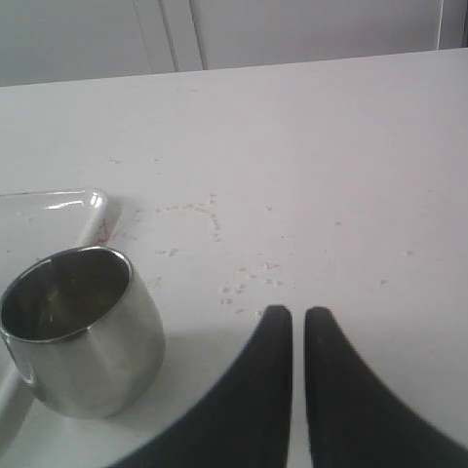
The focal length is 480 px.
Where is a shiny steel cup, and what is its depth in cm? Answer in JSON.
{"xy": [82, 329], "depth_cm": 23.8}
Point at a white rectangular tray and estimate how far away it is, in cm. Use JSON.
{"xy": [27, 226], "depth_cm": 43.2}
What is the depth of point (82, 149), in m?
0.545
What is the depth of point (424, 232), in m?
0.394
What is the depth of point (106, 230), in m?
0.420
